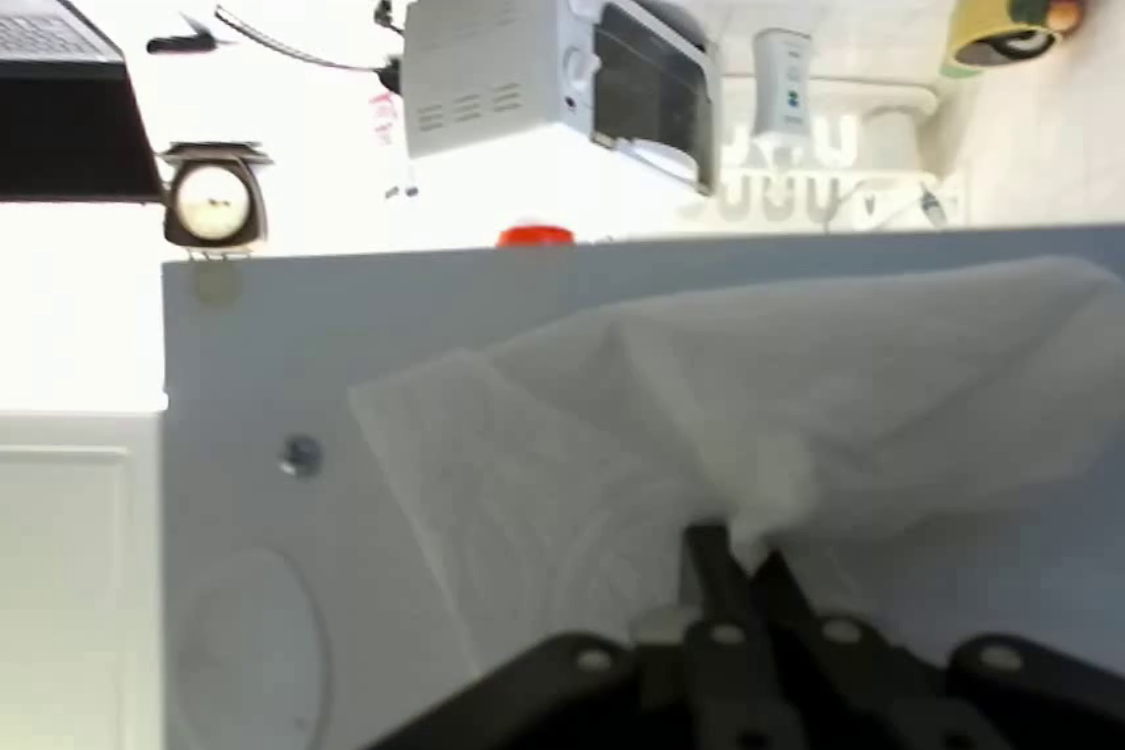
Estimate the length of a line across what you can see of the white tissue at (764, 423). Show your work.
Actual size ≈ 4.7 cm
Edge pixels: (722, 290), (804, 546)
Apparent size = √((804 - 722)² + (546 - 290)²) = 269 px
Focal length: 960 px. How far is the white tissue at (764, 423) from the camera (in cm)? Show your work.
Depth = focal length × actual size / apparent size = 960 × 4.7 / 269 = 16.8 cm
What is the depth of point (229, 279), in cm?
20.3
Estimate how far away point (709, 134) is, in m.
1.335
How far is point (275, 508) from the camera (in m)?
0.202
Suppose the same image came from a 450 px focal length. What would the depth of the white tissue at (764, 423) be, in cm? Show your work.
Depth = focal length × actual size / apparent size = 450 × 4.7 / 269 = 7.9 cm
